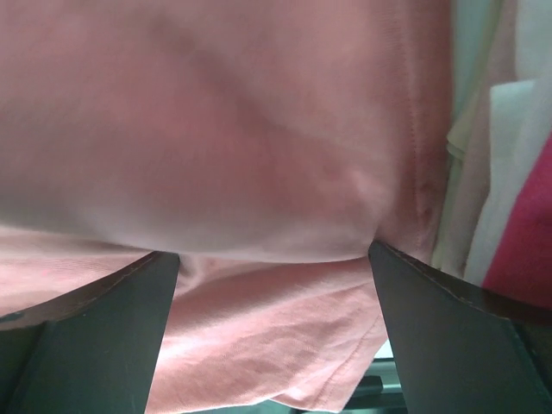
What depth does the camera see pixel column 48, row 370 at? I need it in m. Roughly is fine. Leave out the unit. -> 0.07
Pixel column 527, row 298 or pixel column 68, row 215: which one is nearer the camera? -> pixel column 527, row 298
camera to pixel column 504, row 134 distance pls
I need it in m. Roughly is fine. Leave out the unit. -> 0.07
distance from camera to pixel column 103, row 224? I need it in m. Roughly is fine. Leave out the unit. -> 0.13
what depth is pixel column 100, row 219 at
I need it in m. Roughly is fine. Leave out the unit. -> 0.12
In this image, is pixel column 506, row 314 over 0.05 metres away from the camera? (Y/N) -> Y.
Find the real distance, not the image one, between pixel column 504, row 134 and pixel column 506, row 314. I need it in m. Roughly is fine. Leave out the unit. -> 0.04
